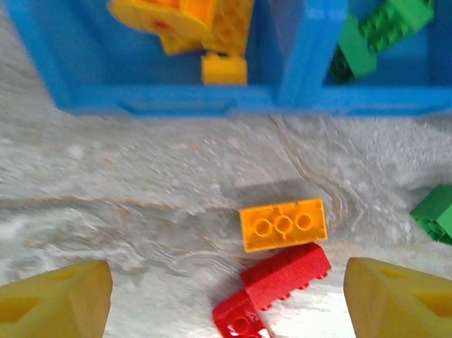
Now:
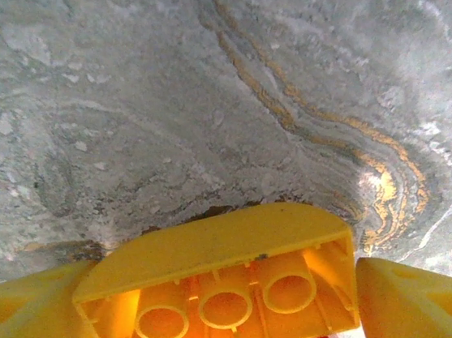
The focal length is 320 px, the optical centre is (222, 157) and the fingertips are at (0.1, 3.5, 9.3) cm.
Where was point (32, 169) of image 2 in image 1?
[221, 178]
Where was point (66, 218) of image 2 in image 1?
[227, 198]
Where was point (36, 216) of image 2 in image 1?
[216, 196]
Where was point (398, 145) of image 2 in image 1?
[338, 187]
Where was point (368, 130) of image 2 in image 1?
[328, 179]
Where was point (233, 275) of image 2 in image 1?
[287, 210]
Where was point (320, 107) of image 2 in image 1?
[312, 170]
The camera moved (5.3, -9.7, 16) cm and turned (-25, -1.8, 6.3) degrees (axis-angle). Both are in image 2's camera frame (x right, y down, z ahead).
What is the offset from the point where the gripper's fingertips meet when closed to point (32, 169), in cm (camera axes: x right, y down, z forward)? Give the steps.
Match in image 1: (221, 178)
Lens distortion: small
Corrected for the turn = (221, 178) rotated by (25, 1.8, -6.3) degrees = (226, 32)
Disparity in x = 226 - 32 = 194 px
Pixels from centre = 226 - 222 = 4 px
Depth = (focal length * move right - pixels from centre * move ahead) / disparity = (320 * 5.3 - 4 * 16) / 194 = (1696 - 64) / 194 = 1632 / 194 = 8.4 cm
Right of the camera = (x - centre x) * depth / focal length = (32 - 222) * 8.4 / 320 = -5.0 cm
Down from the camera = (y - centre y) * depth / focal length = (169 - 157) * 8.4 / 320 = 0.3 cm
From the fingertips = (right, down, depth) - fingertips = (-5.0, 0.3, 8.4) - (0.1, 3.5, 9.3) = (-5.1, -3.2, -0.9) cm
Between the fingers? no
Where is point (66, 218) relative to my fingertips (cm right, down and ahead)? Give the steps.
Match in image 1: (227, 198)
Lens distortion: small
Corrected for the turn = (227, 198) rotated by (25, 1.8, -6.3) degrees = (234, 54)
Disparity in x = 234 - 66 = 168 px
Pixels from centre = 234 - 222 = 12 px
Depth = (focal length * move right - pixels from centre * move ahead) / disparity = (320 * 5.3 - 12 * 16) / 168 = (1696 - 192) / 168 = 1504 / 168 = 9.0 cm
Right of the camera = (x - centre x) * depth / focal length = (66 - 222) * 9.0 / 320 = -4.4 cm
Down from the camera = (y - centre y) * depth / focal length = (218 - 157) * 9.0 / 320 = 1.7 cm
From the fingertips = (right, down, depth) - fingertips = (-4.4, 1.7, 9.0) - (0.1, 3.5, 9.3) = (-4.5, -1.8, -0.3) cm
Between the fingers? maybe
